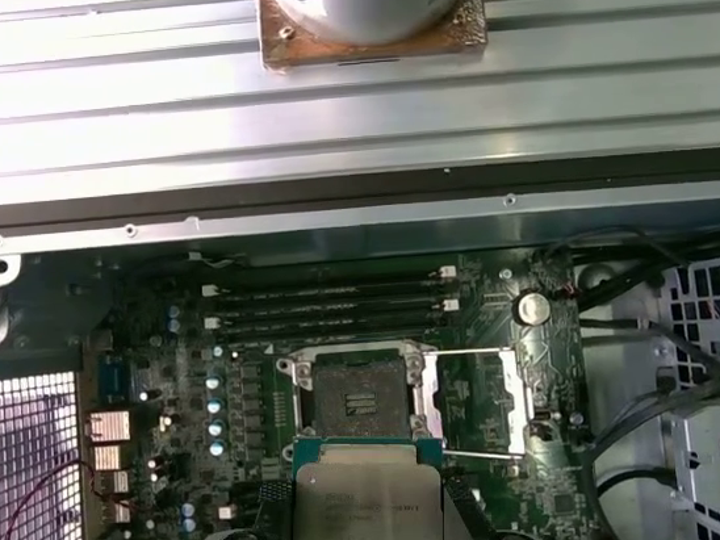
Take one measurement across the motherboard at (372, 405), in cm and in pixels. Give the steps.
Actual size ≈ 30.5 cm
Edges: (93, 405), (586, 405)
Apparent size = 586 - 93 = 493 px
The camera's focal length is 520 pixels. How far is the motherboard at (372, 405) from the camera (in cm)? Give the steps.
Depth = focal length * actual size / apparent size = 520 * 30.5 / 493 = 32.2 cm
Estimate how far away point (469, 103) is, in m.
0.363
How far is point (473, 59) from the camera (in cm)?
36.5
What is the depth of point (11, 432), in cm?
23.9
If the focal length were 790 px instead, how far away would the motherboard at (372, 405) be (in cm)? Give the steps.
Depth = focal length * actual size / apparent size = 790 * 30.5 / 493 = 48.9 cm
